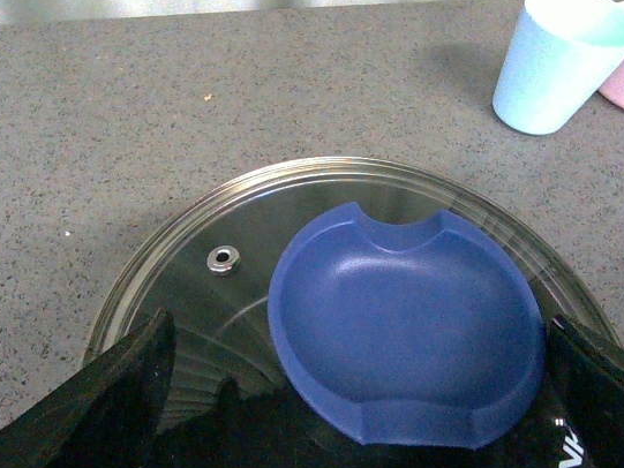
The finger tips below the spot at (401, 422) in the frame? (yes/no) no
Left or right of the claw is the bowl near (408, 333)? right
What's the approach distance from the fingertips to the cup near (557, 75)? 235 mm
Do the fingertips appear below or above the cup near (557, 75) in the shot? below
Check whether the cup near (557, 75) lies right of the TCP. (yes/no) yes
